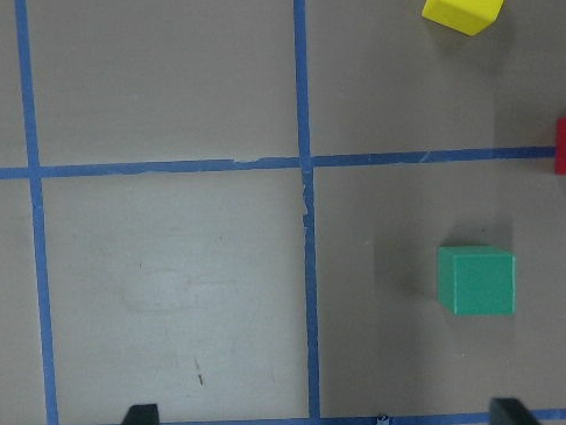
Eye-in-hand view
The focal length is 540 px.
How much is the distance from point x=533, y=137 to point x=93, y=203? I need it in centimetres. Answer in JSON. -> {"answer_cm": 38.8}
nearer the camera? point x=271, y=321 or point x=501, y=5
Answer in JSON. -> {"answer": "point x=501, y=5"}
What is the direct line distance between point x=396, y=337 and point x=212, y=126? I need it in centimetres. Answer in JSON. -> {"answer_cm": 24.8}
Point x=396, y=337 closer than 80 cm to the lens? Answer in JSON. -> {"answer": true}
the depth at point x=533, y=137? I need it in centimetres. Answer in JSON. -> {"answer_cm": 47.0}
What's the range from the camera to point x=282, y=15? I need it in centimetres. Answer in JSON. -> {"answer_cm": 46.3}
